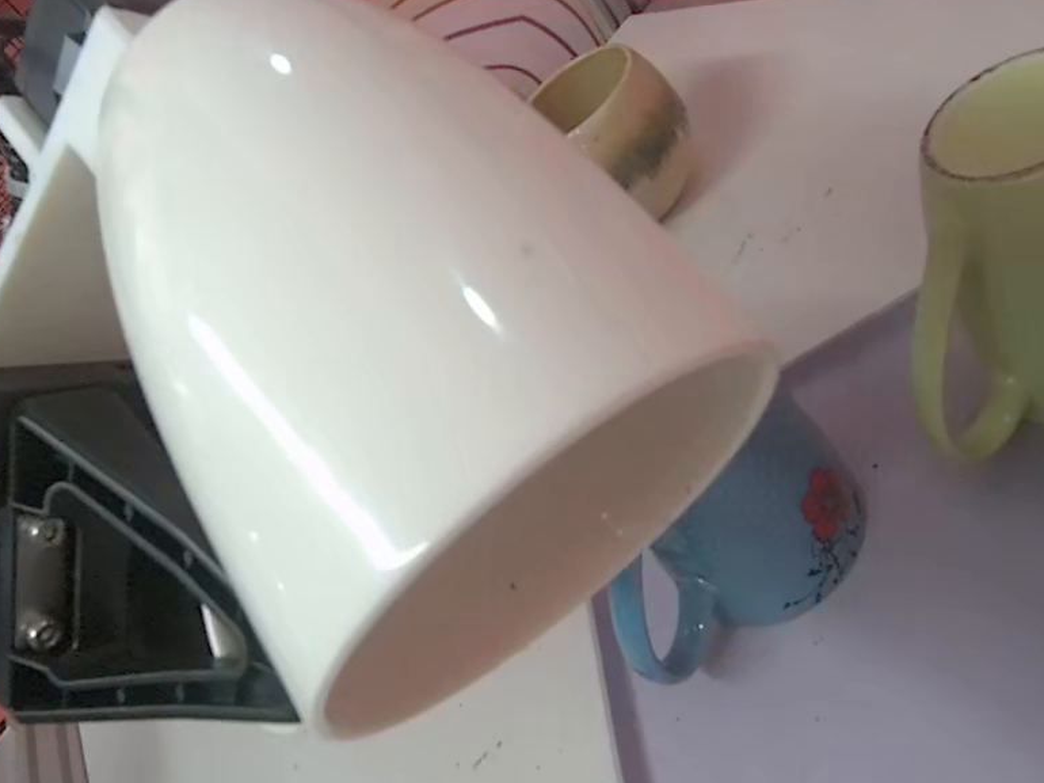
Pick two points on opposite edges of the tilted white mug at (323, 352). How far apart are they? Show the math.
Real size ≈ 7.2 cm
Opposite edges: (183, 481), (561, 134)
Size in the image = √((561 - 183)² + (481 - 134)²) = 513 px
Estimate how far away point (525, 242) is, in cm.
11.7
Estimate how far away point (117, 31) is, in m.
0.164
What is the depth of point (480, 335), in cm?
11.1
